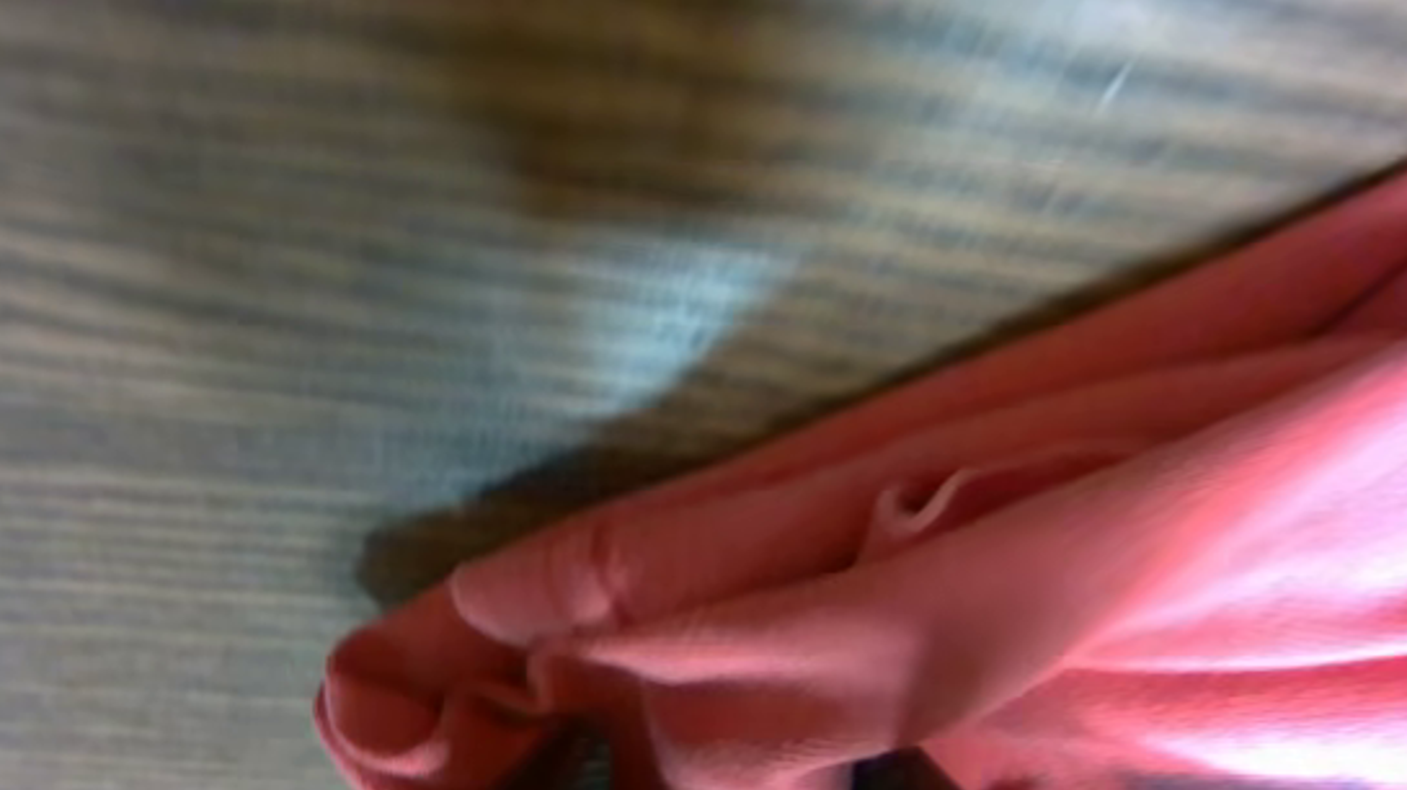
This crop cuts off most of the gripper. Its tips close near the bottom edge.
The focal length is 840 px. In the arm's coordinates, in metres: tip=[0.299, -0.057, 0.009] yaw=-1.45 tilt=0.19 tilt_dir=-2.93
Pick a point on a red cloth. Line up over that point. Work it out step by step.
Red cloth: at (1150, 566)
Where the gripper would land: (727, 758)
Offset right in the picture: about 0.038 m
Offset up in the picture: about 0.033 m
Picture right, in the arm's axes = (cos(yaw), sin(yaw)) = (cos(-1.45), sin(-1.45)) = (0.121, -0.993)
Picture up, in the arm's axes = (-sin(yaw), cos(yaw)) = (0.993, 0.121)
Move = offset right * picture right + offset up * picture up = 0.038 * (0.121, -0.993) + 0.033 * (0.993, 0.121) = (0.037, -0.034) m
Target = tip + move = (0.299, -0.057) + (0.037, -0.034) = (0.336, -0.091) m
Distance to move = sqrt(0.037^2 + (-0.034)^2) = 0.050 m
Already lined up (within 0.02 m)? 0.050 >= 0.02, so no
